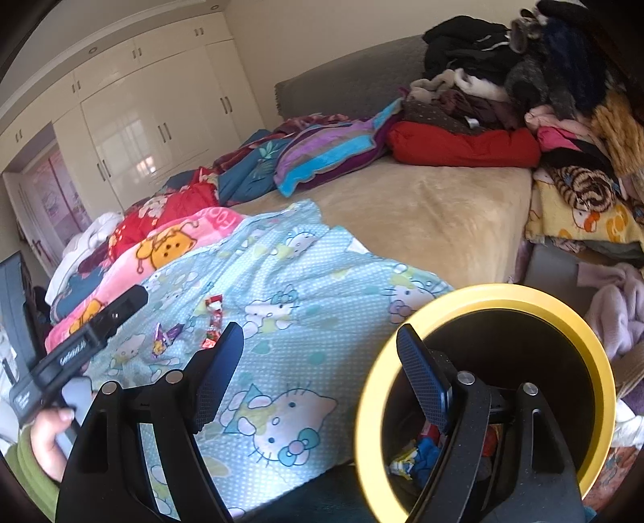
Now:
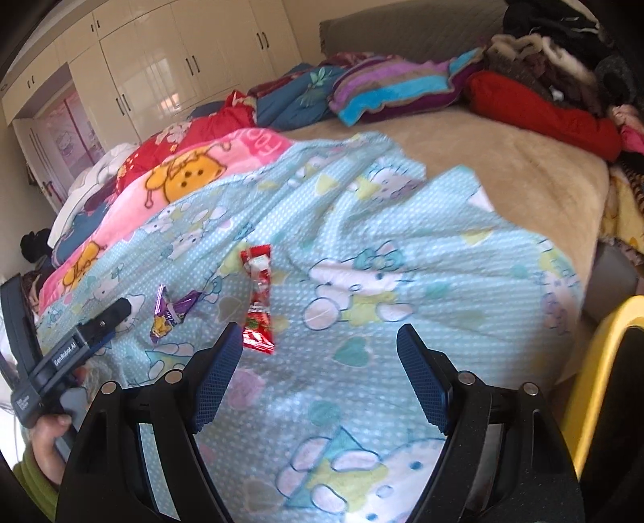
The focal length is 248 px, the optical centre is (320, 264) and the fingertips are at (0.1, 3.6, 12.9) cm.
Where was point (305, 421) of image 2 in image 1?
[236, 384]
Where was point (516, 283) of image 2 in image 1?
[366, 298]
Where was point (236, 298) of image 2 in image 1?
[204, 328]
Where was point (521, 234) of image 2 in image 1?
[376, 264]
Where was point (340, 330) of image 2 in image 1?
[257, 337]
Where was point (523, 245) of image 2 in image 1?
[378, 272]
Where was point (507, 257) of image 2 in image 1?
[363, 282]
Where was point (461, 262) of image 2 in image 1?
[330, 291]
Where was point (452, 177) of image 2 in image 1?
[331, 235]
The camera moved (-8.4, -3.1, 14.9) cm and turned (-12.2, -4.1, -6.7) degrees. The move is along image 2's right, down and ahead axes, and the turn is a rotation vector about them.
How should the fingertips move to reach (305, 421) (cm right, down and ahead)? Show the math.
Same point in image 1: (236, 384)
Lens distortion: large, but it mostly cancels out here
With the camera's turn undone = (236, 384) rotated by (12.2, 4.1, 6.7) degrees = (251, 314)
Shift in y = 314 - 421 = -107 px
Pixels from centre = 314 - 264 = 50 px
Depth = (focal length · move down - pixels from centre · move ahead) / shift = (248 · (-3.1) - 50 · 14.9) / (-107) = (-768.8 - 745) / (-107) = -1513.8 / (-107) = 14.1 cm
Right of the camera ≈ -1.0 cm
Down from the camera ≈ 10.5 cm
From the fingertips = (right, down, depth) - fingertips = (-1.0, 10.5, 14.1) - (0.1, 3.6, 12.9) = (-1.1, 6.9, 1.2) cm
Between the fingers? no
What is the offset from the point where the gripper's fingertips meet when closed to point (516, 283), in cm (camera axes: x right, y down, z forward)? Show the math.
Same point in image 1: (366, 298)
Lens distortion: too large to triangulate
Estimated depth ≈ 15.6 cm
Right of the camera ≈ 16.2 cm
Down from the camera ≈ 1.6 cm
From the fingertips = (right, down, depth) - fingertips = (16.2, 1.6, 15.6) - (0.1, 3.6, 12.9) = (16.1, -2.0, 2.7) cm
Between the fingers? no
